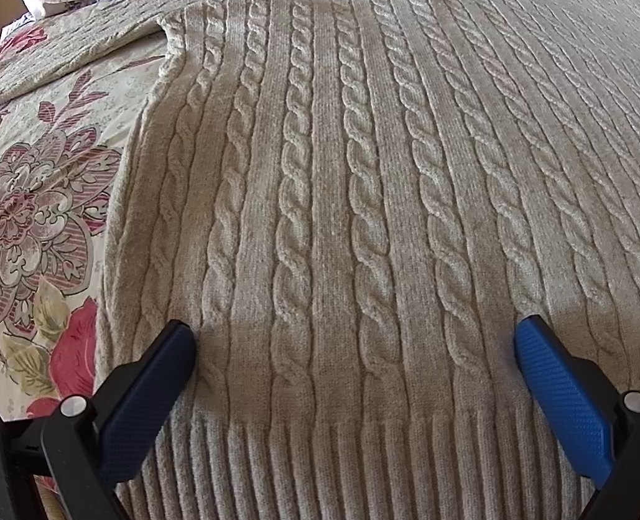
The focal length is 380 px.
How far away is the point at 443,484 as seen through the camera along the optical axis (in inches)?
3.54

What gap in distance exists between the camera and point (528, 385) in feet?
0.312

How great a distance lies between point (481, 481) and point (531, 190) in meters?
0.107

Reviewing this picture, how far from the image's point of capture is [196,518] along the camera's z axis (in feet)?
0.294

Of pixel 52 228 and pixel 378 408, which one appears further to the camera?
pixel 52 228

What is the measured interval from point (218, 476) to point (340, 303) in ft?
0.217

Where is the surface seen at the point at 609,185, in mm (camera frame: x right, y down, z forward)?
(126, -30, 129)

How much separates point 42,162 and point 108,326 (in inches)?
4.96

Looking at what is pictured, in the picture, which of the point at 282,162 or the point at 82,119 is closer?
the point at 282,162

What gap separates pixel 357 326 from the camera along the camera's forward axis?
11.5 cm

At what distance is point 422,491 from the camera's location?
9.0cm

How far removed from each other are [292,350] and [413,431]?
43 mm

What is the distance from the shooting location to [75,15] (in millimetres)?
292

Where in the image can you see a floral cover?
(15,211)

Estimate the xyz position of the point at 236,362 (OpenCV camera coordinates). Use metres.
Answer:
(-0.026, 0.032, 0.112)

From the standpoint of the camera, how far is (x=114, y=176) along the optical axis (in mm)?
156

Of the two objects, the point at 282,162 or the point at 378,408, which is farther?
the point at 282,162

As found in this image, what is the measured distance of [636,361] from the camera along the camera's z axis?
0.307ft

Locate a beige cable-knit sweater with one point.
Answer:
(370,160)
